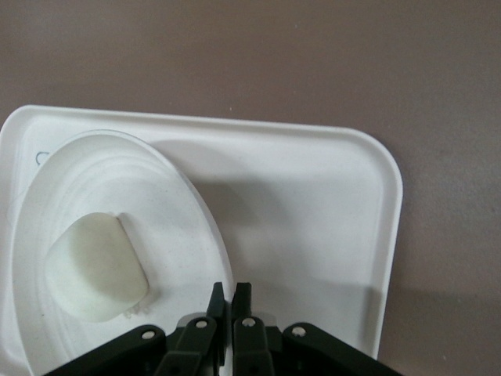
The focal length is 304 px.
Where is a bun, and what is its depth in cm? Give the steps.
Pixel: (94, 267)
Edges: (70, 225), (115, 318)
Size in pixels = √((115 - 70)² + (318 - 225)²) = 103 px
True size ≈ 6.2 cm
Depth = focal length · true size / size in pixels = 304 · 6.2 / 103 = 18.3 cm
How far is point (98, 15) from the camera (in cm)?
23.9
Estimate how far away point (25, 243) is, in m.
0.226
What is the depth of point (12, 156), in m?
0.259
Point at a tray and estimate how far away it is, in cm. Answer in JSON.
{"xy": [313, 220], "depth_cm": 18.0}
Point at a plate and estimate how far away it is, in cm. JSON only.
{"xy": [133, 180], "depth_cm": 19.4}
